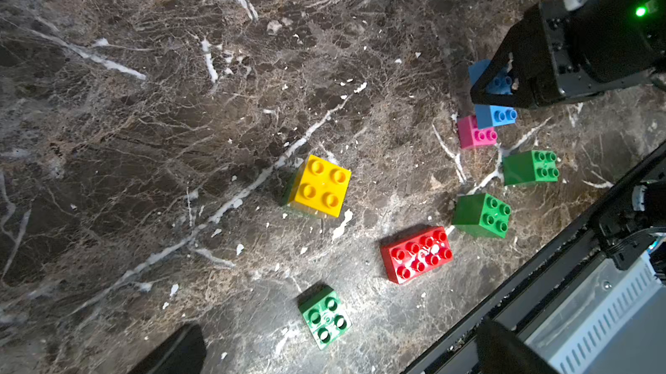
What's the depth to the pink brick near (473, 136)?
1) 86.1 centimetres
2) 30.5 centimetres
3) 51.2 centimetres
2

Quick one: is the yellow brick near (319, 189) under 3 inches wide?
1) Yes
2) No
1

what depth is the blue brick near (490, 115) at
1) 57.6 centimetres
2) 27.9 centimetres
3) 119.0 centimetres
2

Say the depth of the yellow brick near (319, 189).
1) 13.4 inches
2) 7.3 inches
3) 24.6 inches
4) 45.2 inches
2

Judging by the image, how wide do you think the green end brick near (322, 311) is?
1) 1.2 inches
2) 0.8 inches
1

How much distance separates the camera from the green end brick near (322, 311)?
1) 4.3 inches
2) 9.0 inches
2

